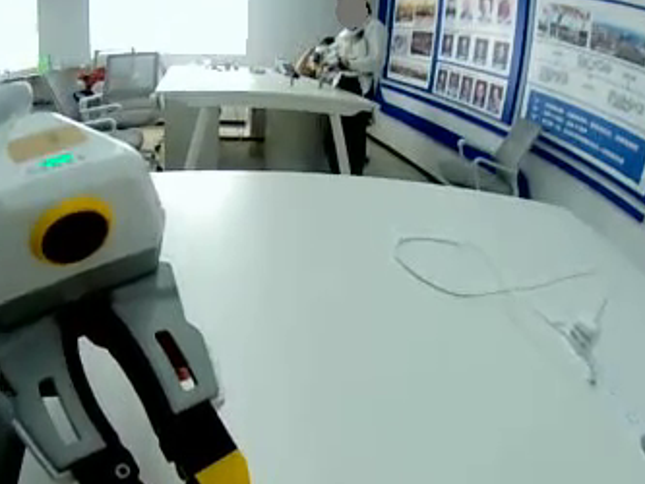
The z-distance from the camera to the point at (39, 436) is 102 millimetres.
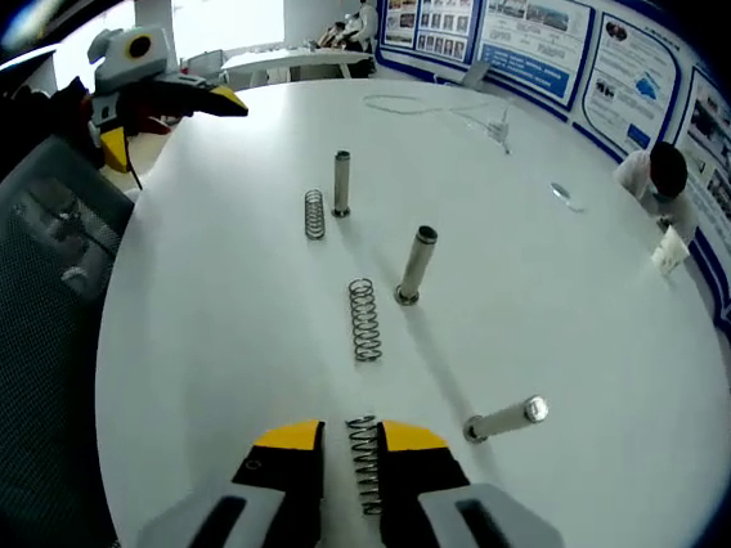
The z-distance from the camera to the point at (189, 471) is 95 millimetres.
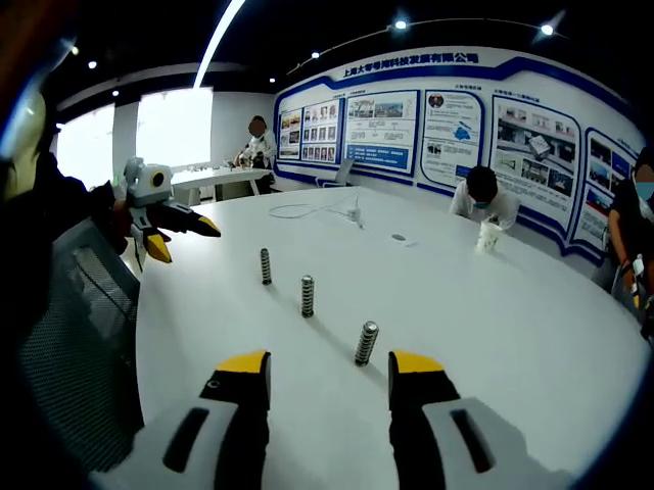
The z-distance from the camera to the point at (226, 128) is 3711 millimetres.
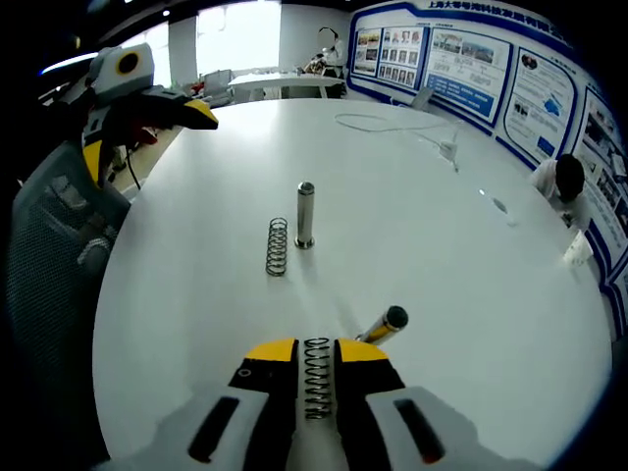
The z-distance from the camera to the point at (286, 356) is 84 millimetres.
